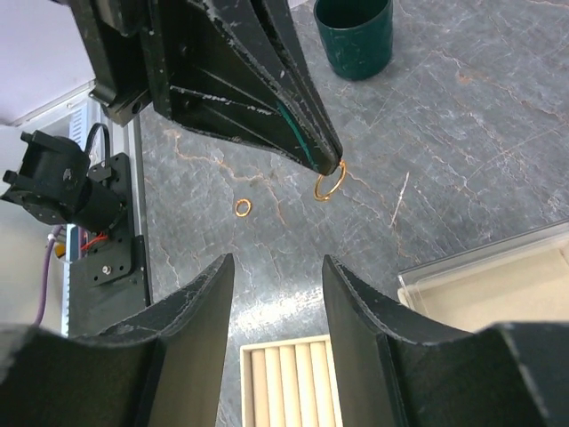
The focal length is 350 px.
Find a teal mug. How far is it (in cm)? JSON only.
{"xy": [356, 44], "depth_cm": 39.8}
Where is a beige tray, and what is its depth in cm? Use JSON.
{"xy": [289, 389], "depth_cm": 31.9}
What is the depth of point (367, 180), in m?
0.392
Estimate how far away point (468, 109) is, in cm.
38.6
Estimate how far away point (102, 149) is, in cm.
55.2
